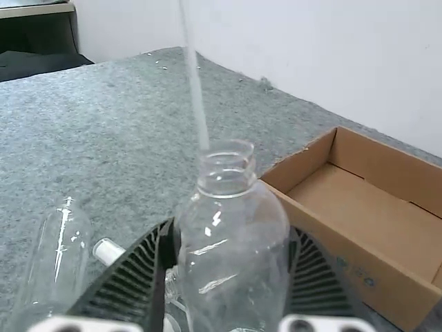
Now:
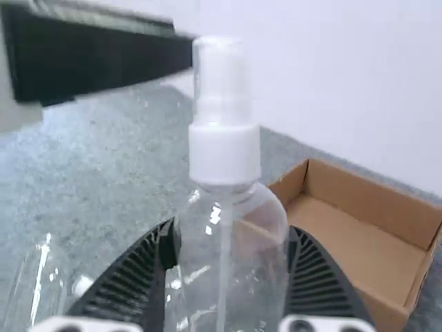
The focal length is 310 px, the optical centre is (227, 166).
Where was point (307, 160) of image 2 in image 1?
[335, 129]
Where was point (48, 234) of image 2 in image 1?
[69, 197]
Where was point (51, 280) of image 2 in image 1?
[73, 241]
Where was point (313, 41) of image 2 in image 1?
out of view
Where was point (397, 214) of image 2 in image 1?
[431, 188]
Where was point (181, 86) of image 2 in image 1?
[201, 48]
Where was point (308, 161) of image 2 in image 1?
[336, 130]
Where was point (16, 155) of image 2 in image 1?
[35, 116]
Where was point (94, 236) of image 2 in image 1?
[114, 200]
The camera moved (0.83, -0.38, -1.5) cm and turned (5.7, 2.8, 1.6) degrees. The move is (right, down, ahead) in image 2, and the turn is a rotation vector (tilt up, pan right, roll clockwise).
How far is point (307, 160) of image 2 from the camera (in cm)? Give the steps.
Same point in image 1: (335, 129)
Lens distortion: small
Without the rotation = (335, 129) rotated by (-5.7, -2.8, -1.6) degrees = (317, 158)
Disparity in x = 317 - 307 = 10 px
Pixels from centre = 317 - 227 = 90 px
Depth = (focal length · move right - pixels from centre · move ahead) / disparity = (310 · 0.83 - 90 · (-1.5)) / 10 = (257.3 - (-135)) / 10 = 392.3 / 10 = 39.2 cm
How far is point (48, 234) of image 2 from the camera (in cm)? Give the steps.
Same point in image 1: (69, 197)
Lens distortion: small
Without the rotation = (69, 197) rotated by (-5.7, -2.8, -1.6) degrees = (48, 235)
Disparity in y = 235 - 234 = 1 px, too small to triangulate
Depth by eye ≈ 32.2 cm
